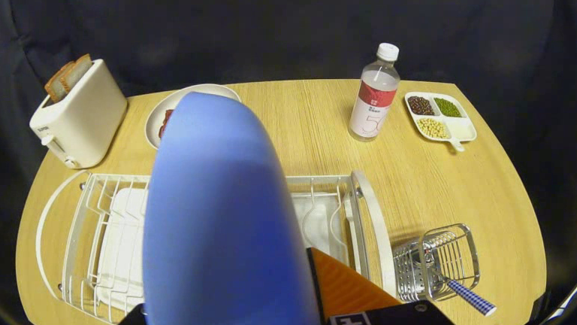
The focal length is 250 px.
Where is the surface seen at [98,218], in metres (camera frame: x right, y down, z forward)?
(-0.310, 0.110, 0.305)

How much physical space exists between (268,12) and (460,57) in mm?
537

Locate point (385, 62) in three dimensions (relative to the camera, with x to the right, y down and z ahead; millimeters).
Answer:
(131, -153, 288)

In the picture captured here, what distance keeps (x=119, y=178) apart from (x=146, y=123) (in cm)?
17.2

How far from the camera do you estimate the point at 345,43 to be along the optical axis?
49.9 cm

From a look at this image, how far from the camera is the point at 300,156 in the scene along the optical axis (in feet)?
1.314

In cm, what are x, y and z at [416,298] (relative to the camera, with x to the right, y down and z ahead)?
(14.9, 18.2, 21.4)

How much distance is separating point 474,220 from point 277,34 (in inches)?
22.60

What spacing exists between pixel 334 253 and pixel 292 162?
0.580ft

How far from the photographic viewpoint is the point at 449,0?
361 mm

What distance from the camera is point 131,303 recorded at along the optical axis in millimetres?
230

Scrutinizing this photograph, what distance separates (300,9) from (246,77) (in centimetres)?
24.0

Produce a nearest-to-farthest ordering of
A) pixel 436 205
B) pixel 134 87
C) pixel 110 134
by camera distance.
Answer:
pixel 436 205 → pixel 110 134 → pixel 134 87

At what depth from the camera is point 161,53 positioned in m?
0.496

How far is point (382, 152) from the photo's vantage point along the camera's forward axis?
401 millimetres

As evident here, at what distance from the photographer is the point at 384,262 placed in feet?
0.563

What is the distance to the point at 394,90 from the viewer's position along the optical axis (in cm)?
31.6

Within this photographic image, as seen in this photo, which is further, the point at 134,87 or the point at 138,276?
the point at 134,87

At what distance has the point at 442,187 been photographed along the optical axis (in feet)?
1.158

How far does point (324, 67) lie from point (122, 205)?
549 mm

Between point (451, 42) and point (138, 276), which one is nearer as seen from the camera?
point (138, 276)

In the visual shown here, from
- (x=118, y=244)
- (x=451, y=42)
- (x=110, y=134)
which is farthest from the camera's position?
(x=451, y=42)

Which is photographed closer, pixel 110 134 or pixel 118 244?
pixel 118 244
